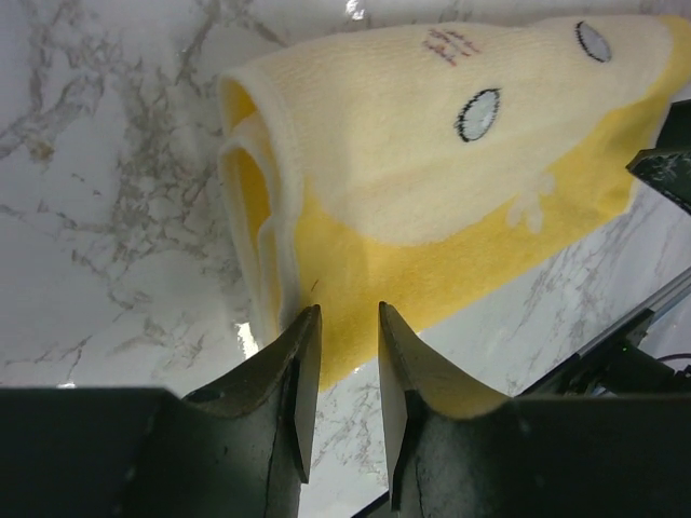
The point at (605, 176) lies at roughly 25cm from the camera.
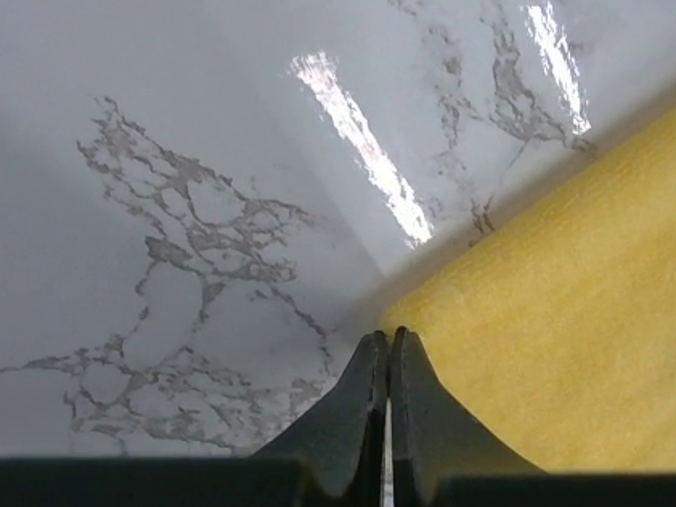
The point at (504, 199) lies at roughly 16cm from the camera.
